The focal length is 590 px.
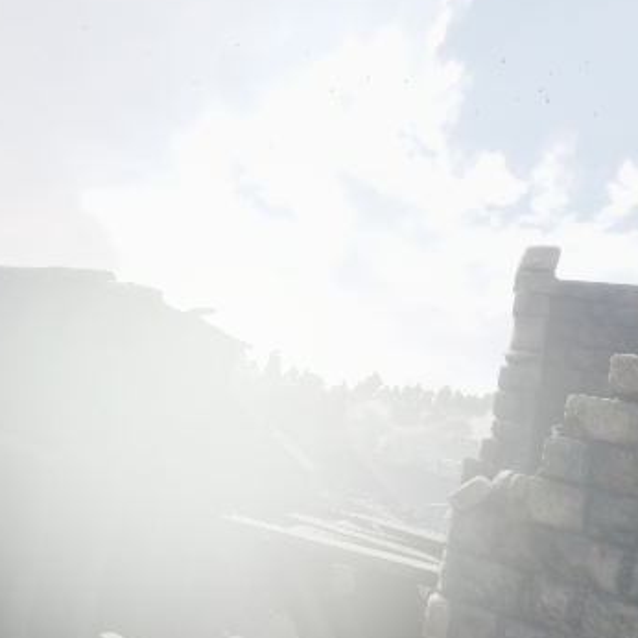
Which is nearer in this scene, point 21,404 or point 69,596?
point 21,404

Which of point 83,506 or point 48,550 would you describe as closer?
point 48,550

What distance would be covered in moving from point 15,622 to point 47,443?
4319 millimetres

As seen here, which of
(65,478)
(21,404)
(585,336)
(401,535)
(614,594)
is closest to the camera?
(614,594)

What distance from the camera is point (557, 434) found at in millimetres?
5813

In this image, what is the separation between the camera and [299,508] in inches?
1089

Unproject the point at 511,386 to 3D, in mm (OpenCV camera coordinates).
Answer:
(2850, 1046, 9487)

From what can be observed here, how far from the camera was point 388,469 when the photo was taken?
7460 cm

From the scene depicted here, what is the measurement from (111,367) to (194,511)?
261 inches

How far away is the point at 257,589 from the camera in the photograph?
605cm

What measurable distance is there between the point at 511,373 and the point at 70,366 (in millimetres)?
11442

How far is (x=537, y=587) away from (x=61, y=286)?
14981mm

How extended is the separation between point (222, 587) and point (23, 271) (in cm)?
1551

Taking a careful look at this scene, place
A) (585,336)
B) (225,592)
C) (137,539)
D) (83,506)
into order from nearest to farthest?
(585,336), (83,506), (137,539), (225,592)

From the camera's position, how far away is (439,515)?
6192cm

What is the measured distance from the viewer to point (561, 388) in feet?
36.3

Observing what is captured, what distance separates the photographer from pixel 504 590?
5.51 meters

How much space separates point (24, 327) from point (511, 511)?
15428mm

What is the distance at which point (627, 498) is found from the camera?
17.8 feet

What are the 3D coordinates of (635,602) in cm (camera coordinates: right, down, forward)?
(254, 233, 521)

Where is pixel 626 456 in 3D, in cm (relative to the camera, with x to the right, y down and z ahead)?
(260, 120, 551)

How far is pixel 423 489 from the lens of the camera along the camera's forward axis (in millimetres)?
72528

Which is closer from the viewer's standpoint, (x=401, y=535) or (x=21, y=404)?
(x=401, y=535)
